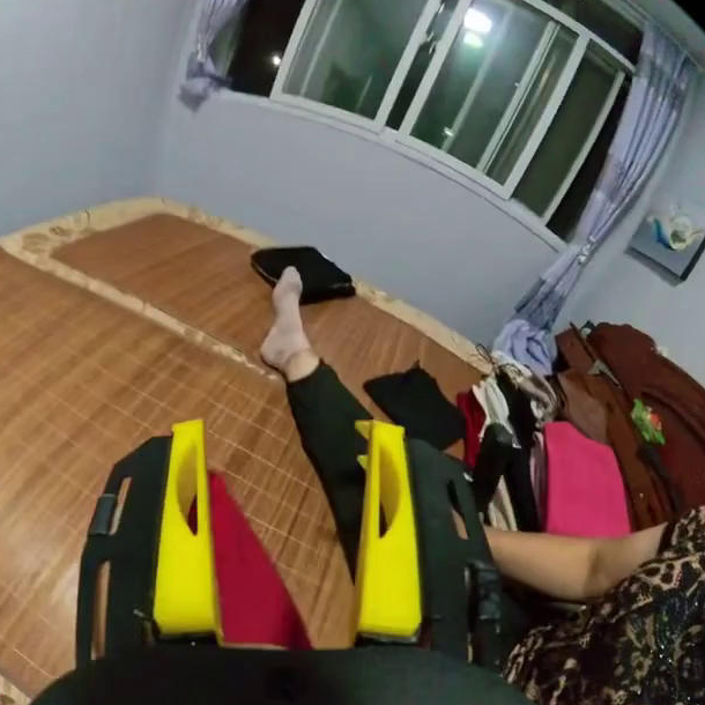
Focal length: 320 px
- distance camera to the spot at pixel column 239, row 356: 82.5 cm.
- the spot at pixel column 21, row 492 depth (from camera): 31.9 cm.
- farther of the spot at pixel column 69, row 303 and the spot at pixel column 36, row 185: The spot at pixel column 36, row 185.
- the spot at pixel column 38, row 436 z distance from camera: 40.7 cm.
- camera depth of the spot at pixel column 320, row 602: 45.1 cm.
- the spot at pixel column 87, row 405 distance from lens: 51.2 cm.
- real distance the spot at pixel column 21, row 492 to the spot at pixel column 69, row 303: 58.2 cm.
